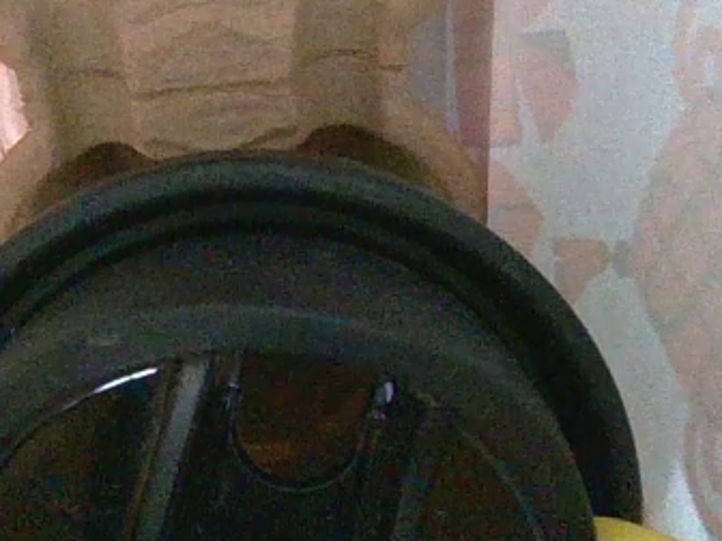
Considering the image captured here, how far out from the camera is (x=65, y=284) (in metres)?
0.086

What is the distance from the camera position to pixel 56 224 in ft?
0.276

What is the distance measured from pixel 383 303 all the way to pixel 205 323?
0.058 feet

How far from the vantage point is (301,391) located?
78mm

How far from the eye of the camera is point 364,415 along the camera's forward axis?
0.080 meters

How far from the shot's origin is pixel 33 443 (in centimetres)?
7.5

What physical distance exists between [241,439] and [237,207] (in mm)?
24

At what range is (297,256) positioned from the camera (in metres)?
0.085

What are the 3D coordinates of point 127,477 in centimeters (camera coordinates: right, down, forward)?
(-2.2, 2.0, 7.8)

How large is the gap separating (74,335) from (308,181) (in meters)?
0.029

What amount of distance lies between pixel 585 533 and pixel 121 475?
45mm

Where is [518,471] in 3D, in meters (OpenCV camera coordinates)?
(0.014, 0.019, 0.081)

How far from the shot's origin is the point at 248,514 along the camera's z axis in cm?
8.3

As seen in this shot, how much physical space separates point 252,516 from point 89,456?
17mm

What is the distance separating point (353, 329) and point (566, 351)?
3.0cm

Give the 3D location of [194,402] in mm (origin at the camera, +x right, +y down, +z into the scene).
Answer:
(-15, 12, 76)

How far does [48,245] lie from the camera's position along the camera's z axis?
8.4 cm

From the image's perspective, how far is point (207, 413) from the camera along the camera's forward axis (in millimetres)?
77
